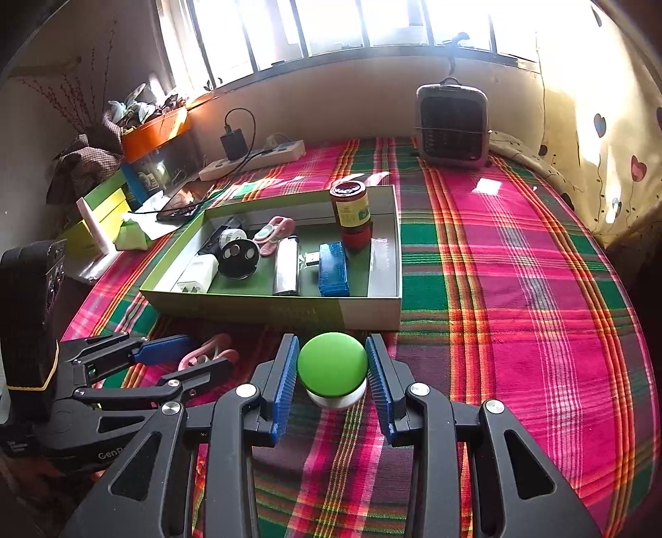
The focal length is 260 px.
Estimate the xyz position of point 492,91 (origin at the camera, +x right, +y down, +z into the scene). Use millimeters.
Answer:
(345, -394, 344)

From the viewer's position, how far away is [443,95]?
0.882ft

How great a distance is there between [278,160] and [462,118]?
35.6 cm

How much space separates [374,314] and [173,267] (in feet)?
0.75

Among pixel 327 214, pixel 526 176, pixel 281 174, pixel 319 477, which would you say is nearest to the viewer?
pixel 319 477

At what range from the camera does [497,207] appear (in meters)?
0.25

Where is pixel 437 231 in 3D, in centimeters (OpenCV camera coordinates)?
(11.0, -4.7, 23.7)

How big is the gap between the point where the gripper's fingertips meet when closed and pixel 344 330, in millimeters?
49

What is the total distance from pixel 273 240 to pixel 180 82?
2.398 ft

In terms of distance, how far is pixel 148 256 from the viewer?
33.1cm

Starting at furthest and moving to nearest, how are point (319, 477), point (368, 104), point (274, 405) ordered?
point (368, 104), point (319, 477), point (274, 405)

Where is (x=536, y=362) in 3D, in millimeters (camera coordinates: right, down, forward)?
(141, 57, 123)

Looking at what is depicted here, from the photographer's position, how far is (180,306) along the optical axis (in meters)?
0.20

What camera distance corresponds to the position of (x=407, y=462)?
4.20 inches

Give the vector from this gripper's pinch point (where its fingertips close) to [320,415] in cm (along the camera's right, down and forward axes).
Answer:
(-0.6, 4.6, 0.8)

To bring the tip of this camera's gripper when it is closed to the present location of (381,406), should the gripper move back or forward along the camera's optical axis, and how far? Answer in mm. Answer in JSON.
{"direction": "back", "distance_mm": 51}

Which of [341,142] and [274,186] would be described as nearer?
[274,186]

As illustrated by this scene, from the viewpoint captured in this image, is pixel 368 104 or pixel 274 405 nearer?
pixel 274 405

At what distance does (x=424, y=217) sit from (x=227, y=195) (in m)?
0.34

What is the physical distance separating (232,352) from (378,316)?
0.347 feet

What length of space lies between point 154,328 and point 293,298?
0.17 meters

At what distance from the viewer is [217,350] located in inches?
6.70

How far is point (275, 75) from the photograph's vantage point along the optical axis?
45.6 cm

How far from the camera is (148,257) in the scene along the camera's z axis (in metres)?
0.33

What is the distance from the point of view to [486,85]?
34.0 cm

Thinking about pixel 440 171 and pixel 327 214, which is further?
pixel 440 171

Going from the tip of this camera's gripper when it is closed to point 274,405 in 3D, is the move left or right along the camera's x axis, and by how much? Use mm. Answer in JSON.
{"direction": "left", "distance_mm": 18}
